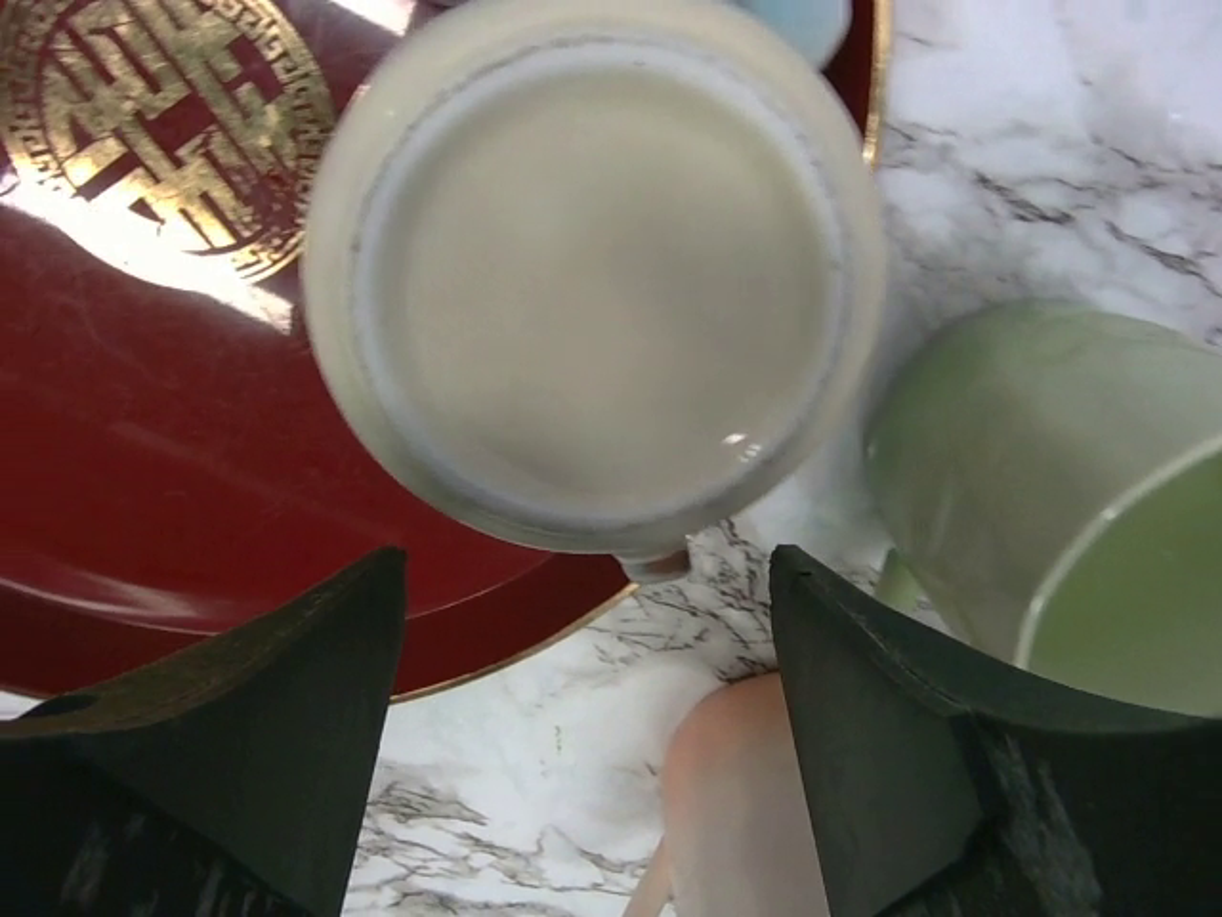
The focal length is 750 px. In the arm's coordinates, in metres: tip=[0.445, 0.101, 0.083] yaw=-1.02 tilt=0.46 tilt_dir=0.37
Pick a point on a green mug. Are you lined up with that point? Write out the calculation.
Green mug: at (1045, 444)
Where the gripper would land: (572, 439)
Gap right in the image ≈ 0.092 m
Gap up in the image ≈ 0.021 m
Image right, in the arm's axes = (cos(yaw), sin(yaw)) = (cos(-1.02), sin(-1.02)) = (0.523, -0.852)
Image up, in the arm's axes = (-sin(yaw), cos(yaw)) = (0.852, 0.523)
Move = gap right × image right + gap up × image up = 0.092 × (0.523, -0.852) + 0.021 × (0.852, 0.523) = (0.066, -0.067) m
Goal = tip + move = (0.445, 0.101) + (0.066, -0.067) = (0.511, 0.034) m
Distance to move = √(0.066² + (-0.067)²) = 0.094 m
Lined up (within 0.02 m)? 0.094 ≥ 0.02, so no
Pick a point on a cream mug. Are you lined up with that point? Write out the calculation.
Cream mug: at (592, 268)
Where the gripper would land: (572, 439)
Gap right in the image ≈ 0.001 m
Gap up in the image ≈ 0.061 m
Image right, in the arm's axes = (cos(yaw), sin(yaw)) = (cos(-1.02), sin(-1.02)) = (0.523, -0.852)
Image up, in the arm's axes = (-sin(yaw), cos(yaw)) = (0.852, 0.523)
Move = gap right × image right + gap up × image up = 0.001 × (0.523, -0.852) + 0.061 × (0.852, 0.523) = (0.052, 0.031) m
Goal = tip + move = (0.445, 0.101) + (0.052, 0.031) = (0.497, 0.132) m
Distance to move = √(0.052² + 0.031²) = 0.061 m
Lined up (within 0.02 m)? 0.061 ≥ 0.02, so no
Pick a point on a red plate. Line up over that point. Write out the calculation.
Red plate: at (188, 482)
Where the gripper would land: (572, 439)
Gap right in the image ≈ -0.104 m
Gap up in the image ≈ -0.007 m
Image right, in the arm's axes = (cos(yaw), sin(yaw)) = (cos(-1.02), sin(-1.02)) = (0.523, -0.852)
Image up, in the arm's axes = (-sin(yaw), cos(yaw)) = (0.852, 0.523)
Move = gap right × image right + gap up × image up = -0.104 × (0.523, -0.852) + (-0.007) × (0.852, 0.523) = (-0.060, 0.085) m
Goal = tip + move = (0.445, 0.101) + (-0.060, 0.085) = (0.385, 0.186) m
Distance to move = √((-0.060)² + 0.085²) = 0.104 m
Already lined up (within 0.02 m)? 0.104 ≥ 0.02, so no
